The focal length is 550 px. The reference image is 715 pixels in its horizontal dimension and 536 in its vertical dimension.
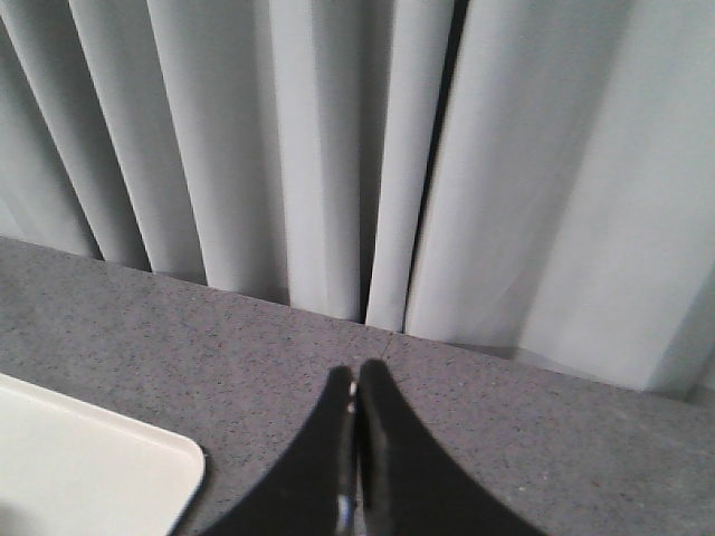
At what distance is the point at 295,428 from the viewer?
0.492 metres

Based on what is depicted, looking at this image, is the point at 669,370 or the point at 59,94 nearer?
the point at 669,370

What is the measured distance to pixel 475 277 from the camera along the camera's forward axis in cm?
52.6

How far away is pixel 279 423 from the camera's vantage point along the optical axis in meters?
0.496

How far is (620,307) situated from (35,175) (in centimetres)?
63.5

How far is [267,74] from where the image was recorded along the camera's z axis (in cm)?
50.2

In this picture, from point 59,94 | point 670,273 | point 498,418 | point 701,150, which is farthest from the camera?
point 59,94

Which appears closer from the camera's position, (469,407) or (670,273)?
(670,273)

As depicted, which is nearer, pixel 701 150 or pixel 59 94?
pixel 701 150

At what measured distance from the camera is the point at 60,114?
0.570 m

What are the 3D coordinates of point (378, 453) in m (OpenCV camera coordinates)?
(0.003, 0.029, 0.079)

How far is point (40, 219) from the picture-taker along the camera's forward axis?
2.217 ft

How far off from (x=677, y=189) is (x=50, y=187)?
2.100ft

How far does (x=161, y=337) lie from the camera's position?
0.580 m

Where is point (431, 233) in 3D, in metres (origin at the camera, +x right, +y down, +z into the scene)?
(0.070, -0.019, 0.494)

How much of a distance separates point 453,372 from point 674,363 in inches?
7.77

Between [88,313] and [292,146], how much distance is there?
306 millimetres

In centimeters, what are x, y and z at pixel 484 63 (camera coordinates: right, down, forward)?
(9.2, -13.5, 39.0)

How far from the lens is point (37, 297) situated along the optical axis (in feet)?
2.068

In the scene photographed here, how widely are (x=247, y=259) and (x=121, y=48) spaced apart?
24.5 cm

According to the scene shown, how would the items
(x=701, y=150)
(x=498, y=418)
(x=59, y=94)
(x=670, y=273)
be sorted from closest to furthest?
(x=701, y=150), (x=670, y=273), (x=498, y=418), (x=59, y=94)

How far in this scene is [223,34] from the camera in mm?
480

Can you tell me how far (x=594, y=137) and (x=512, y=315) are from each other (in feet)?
0.669
